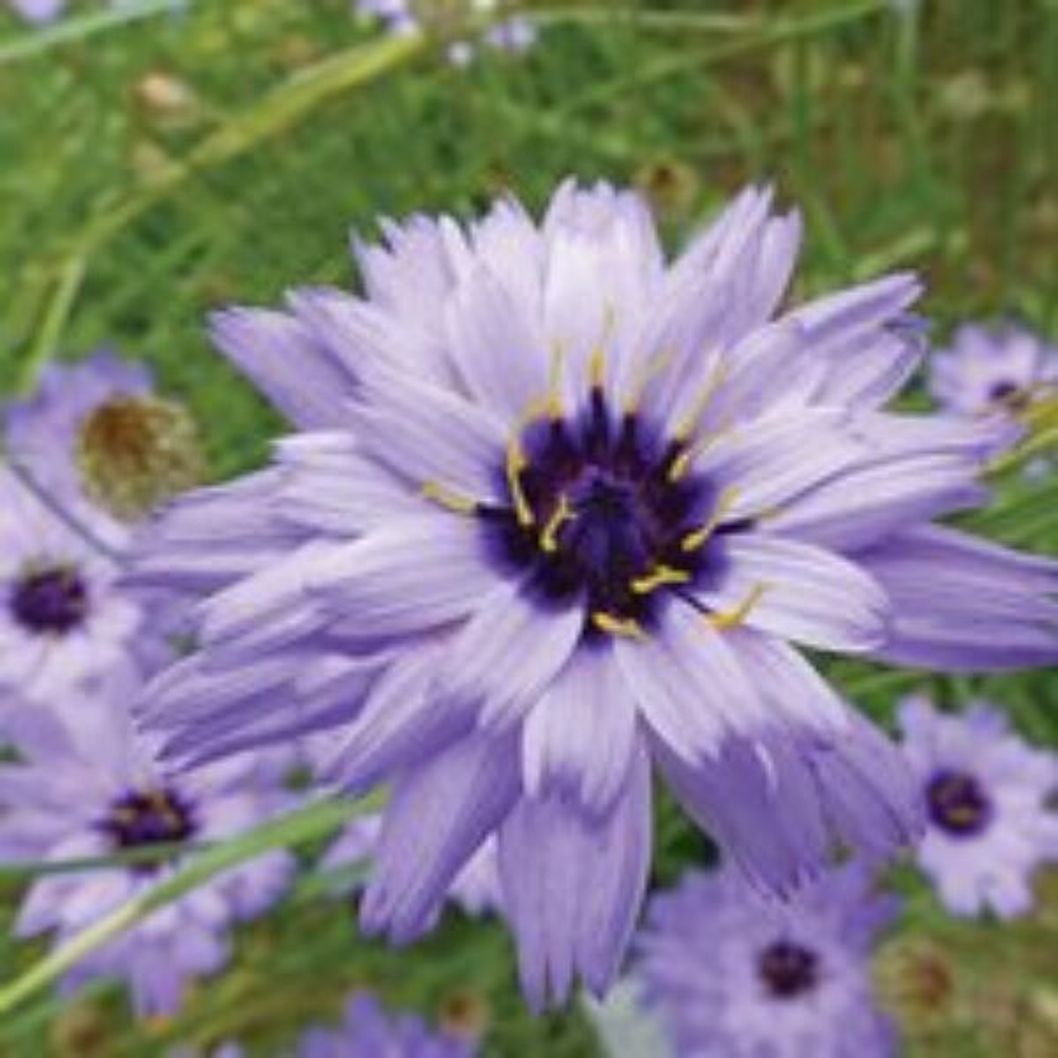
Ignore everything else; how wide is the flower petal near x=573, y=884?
Roughly 0.007 m.
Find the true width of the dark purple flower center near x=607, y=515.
Roughly 0.012 m.
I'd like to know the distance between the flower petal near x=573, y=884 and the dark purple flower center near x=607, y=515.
Roughly 0.020 m.
